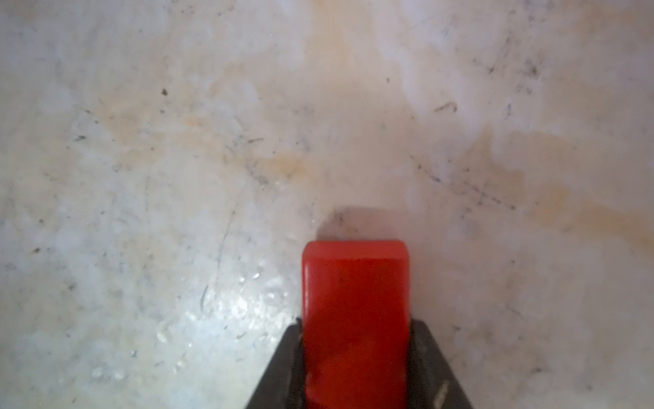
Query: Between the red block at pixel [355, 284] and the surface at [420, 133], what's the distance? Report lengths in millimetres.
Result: That's roughly 46 mm.
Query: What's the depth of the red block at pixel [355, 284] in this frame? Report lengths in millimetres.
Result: Roughly 86 mm from the viewpoint.
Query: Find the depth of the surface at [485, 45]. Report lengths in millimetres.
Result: The camera is 86 mm from the surface at [485, 45].
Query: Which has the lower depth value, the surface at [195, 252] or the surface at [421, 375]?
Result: The nearer one is the surface at [421, 375].
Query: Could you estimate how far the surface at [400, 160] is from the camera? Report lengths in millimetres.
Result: I'd say 94 mm.
